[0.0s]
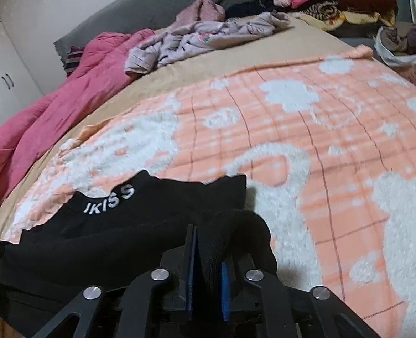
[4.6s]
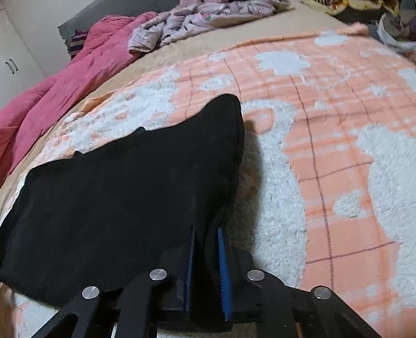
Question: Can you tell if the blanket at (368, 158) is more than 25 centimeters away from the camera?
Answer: no

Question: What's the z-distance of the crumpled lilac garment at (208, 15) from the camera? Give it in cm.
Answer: 71.3 centimeters

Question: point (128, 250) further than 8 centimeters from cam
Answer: yes

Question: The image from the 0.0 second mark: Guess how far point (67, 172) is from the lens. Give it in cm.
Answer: 43.9 centimeters

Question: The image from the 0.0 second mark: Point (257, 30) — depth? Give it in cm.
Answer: 69.0 centimeters

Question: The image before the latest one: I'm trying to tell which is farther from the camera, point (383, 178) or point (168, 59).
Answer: point (168, 59)

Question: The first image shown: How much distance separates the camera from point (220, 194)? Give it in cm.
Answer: 21.7 centimeters

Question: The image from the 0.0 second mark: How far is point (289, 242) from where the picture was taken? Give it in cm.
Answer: 17.0 centimeters

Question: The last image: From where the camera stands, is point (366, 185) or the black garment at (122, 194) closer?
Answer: point (366, 185)

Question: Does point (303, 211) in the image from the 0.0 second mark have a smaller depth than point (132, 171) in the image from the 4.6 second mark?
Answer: yes

